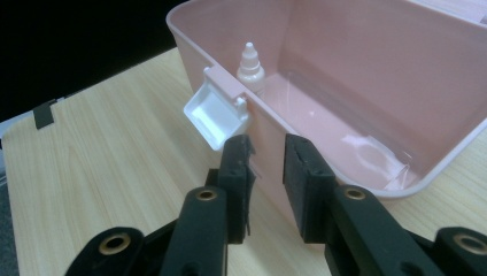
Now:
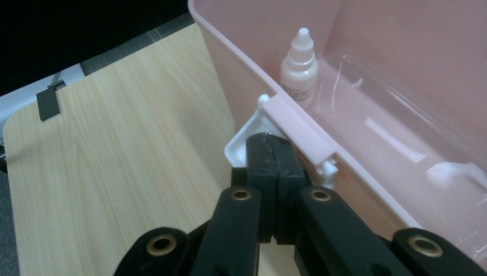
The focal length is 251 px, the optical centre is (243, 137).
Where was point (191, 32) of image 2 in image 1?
[168, 56]
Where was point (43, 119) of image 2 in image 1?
[38, 127]
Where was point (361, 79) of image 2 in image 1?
[305, 86]
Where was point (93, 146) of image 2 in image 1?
[83, 147]
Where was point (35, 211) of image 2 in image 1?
[28, 201]
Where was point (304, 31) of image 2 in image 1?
[250, 44]
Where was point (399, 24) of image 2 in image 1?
[322, 41]
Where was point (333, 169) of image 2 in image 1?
[245, 102]
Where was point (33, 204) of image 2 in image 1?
[27, 195]
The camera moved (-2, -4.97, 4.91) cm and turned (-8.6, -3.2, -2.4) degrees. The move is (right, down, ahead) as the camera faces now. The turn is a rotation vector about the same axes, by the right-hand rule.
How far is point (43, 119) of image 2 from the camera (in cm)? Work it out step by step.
Match in image 1: (38, 127)
Lens distortion: small
Without the rotation = (38, 127) rotated by (8.6, 3.2, 2.4) degrees = (58, 82)
Disparity in y = 82 − 119 = -37 px
Pixels from centre = 82 − 137 = -55 px
Depth = (focal length × move down − pixels from centre × move ahead) ÷ disparity = (251 × (-4.97) − (-55) × 4.91) ÷ (-37) = (-1247.47 − (-270.05)) ÷ (-37) = -977.42 ÷ (-37) = 26.4 cm
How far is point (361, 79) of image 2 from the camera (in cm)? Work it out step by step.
Match in image 1: (305, 86)
Lens distortion: small
Without the rotation = (305, 86) rotated by (8.6, 3.2, 2.4) degrees = (326, 47)
Disparity in x = 326 − 361 = -35 px
Pixels from centre = 326 − 243 = 83 px
Depth = (focal length × move right − pixels from centre × move ahead) ÷ disparity = (251 × (-2) − 83 × 4.91) ÷ (-35) = (-502 − 407.53) ÷ (-35) = -909.53 ÷ (-35) = 26.0 cm
